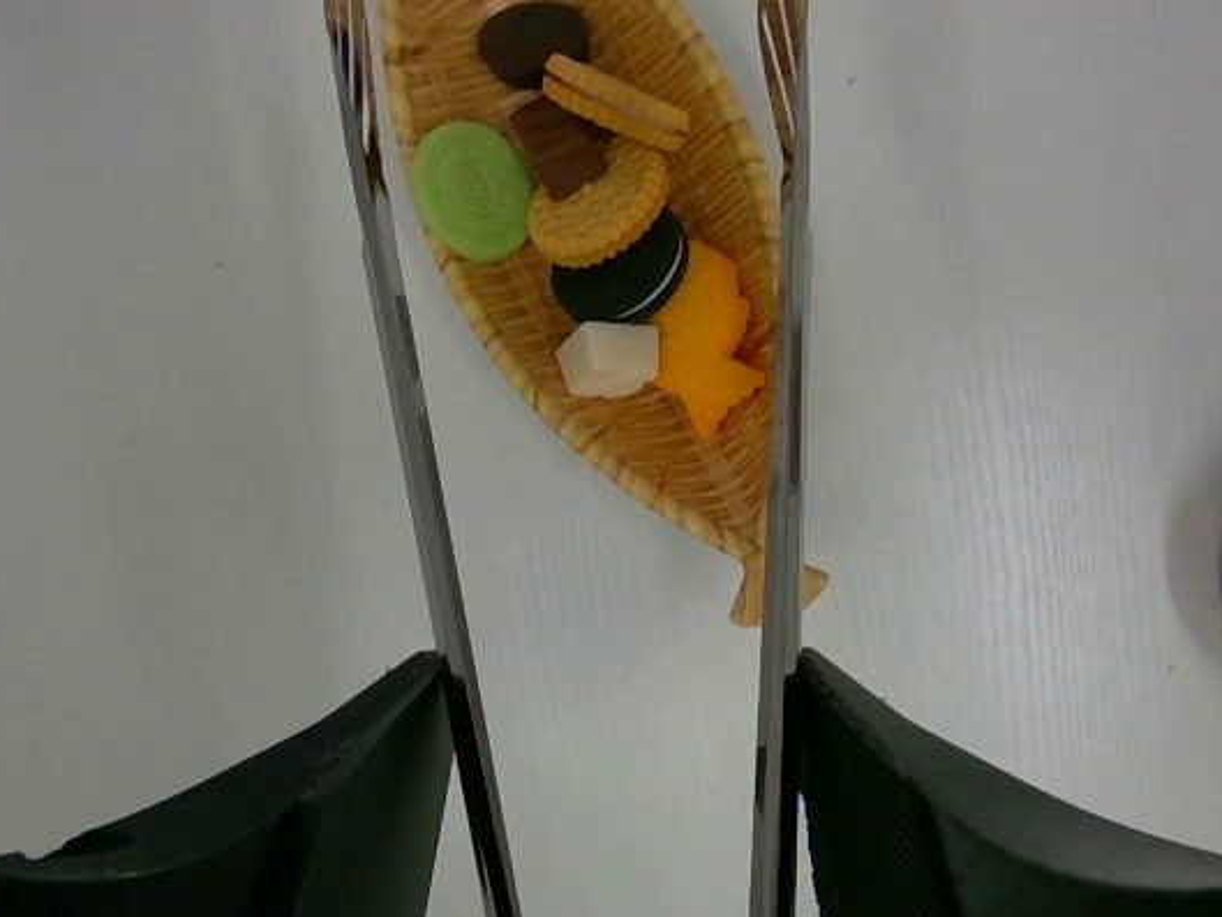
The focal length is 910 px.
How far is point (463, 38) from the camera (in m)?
0.292
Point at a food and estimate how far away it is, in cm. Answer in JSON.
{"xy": [472, 179], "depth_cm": 28.7}
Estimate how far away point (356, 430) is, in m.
0.329
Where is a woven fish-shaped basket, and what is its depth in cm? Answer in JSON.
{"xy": [708, 486], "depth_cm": 29.3}
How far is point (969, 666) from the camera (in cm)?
32.7
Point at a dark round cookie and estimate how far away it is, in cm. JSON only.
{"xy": [622, 289], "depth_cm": 28.3}
